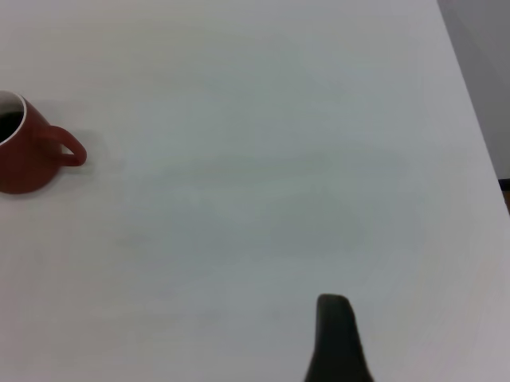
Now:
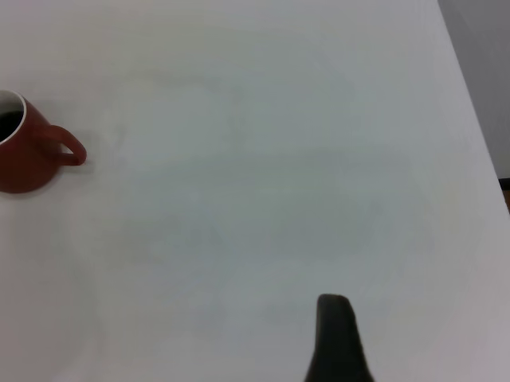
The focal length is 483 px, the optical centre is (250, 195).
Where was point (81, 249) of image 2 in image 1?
[81, 249]
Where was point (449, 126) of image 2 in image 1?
[448, 127]
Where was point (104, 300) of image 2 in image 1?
[104, 300]
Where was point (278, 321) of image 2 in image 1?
[278, 322]
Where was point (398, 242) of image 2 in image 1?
[397, 242]
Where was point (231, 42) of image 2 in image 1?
[231, 43]
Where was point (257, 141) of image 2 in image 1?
[257, 141]
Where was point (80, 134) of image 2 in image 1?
[81, 134]
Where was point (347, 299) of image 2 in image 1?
[346, 299]
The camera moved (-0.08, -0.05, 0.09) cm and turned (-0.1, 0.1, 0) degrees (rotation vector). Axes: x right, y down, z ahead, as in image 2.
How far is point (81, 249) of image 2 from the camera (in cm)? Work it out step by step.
In image 1: (81, 249)
Lens distortion: small
With the camera's turn undone = (81, 249) rotated by (0.1, -0.1, 0) degrees = (80, 248)
Disparity in x = 80 - 81 = -1 px, too small to triangulate
Depth: about 51.1 cm
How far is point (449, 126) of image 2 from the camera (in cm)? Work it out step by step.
In image 1: (448, 127)
Lens distortion: small
With the camera's turn undone = (448, 127) rotated by (0.1, -0.1, 0) degrees = (447, 126)
Disparity in x = 447 - 449 = -2 px, too small to triangulate
Depth: about 56.8 cm
